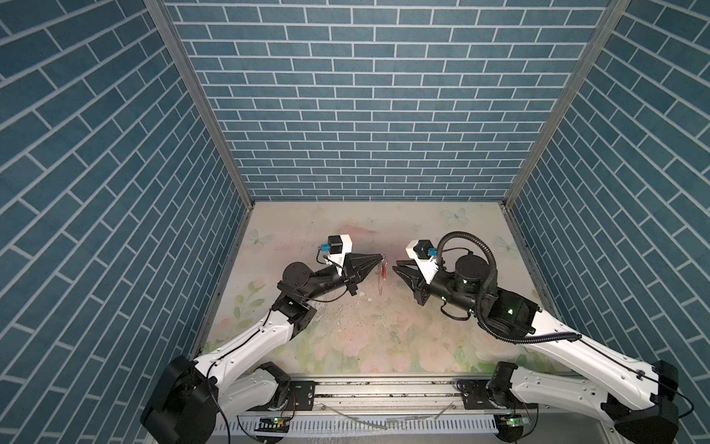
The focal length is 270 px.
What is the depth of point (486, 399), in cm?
74.3
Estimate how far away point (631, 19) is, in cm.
69.7
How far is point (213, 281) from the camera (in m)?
0.982
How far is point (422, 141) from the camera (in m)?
1.033
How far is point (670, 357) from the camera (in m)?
0.601
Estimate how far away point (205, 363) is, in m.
0.440
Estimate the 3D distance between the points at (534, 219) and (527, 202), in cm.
8.6
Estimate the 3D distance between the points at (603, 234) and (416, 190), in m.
0.667
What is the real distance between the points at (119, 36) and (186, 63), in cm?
20.1
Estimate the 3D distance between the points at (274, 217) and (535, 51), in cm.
109.4
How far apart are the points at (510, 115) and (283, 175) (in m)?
0.903
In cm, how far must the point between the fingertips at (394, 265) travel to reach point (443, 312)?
15.2
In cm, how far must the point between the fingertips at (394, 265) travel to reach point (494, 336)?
25.7
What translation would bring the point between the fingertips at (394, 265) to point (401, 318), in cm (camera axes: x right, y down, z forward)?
4.3, 20.9, 24.1
